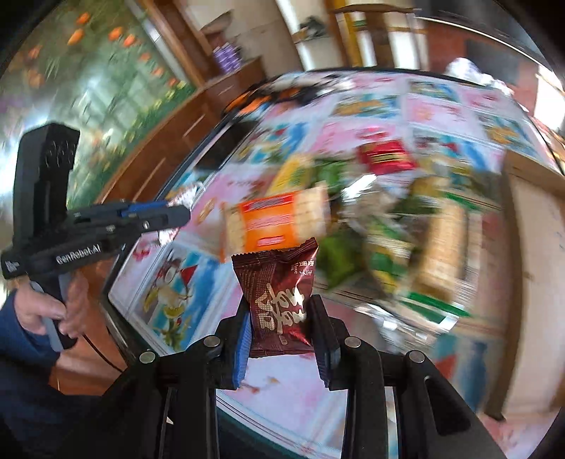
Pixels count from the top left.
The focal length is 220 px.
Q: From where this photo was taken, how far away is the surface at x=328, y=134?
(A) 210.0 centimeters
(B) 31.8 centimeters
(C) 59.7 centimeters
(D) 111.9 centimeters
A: (B) 31.8 centimeters
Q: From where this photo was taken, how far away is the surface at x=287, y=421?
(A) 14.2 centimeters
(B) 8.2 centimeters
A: (A) 14.2 centimeters
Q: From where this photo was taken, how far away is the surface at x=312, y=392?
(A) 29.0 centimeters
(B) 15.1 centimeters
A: (B) 15.1 centimeters
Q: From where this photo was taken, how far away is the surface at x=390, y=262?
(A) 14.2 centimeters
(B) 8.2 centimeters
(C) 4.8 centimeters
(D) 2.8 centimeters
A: (A) 14.2 centimeters
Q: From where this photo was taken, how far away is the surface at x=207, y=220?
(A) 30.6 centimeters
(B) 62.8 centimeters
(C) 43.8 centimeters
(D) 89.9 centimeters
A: (A) 30.6 centimeters
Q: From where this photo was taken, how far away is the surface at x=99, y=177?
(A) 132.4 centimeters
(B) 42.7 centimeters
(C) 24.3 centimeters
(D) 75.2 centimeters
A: (D) 75.2 centimeters
